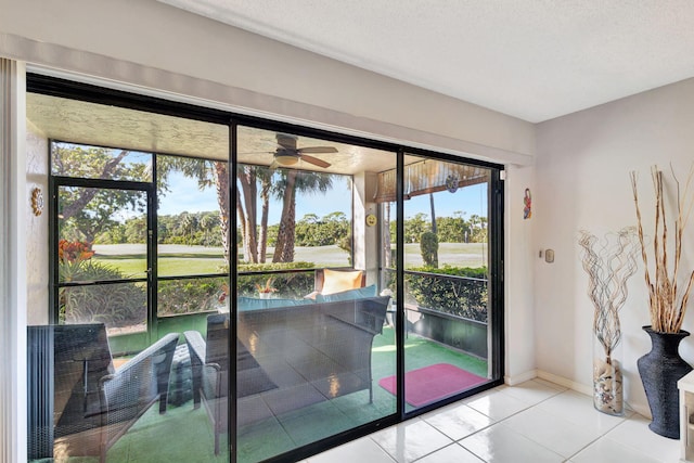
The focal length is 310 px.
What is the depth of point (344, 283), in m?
2.371
